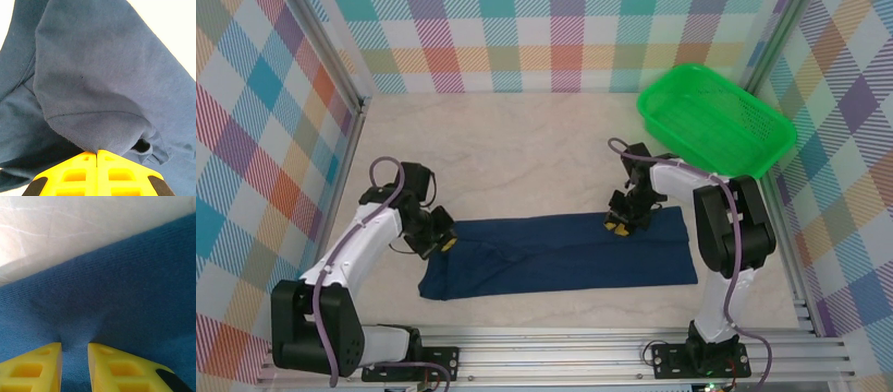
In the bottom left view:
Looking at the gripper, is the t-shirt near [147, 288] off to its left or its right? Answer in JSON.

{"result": "right"}

